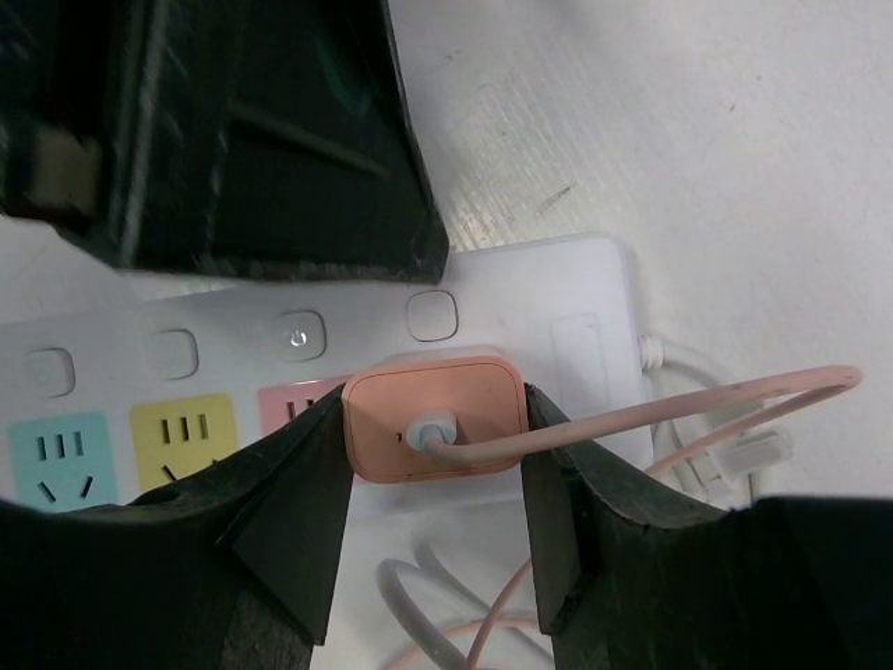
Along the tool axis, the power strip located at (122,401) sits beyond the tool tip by 0.4 in.
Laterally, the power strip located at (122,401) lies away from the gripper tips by 3.9 in to the left.
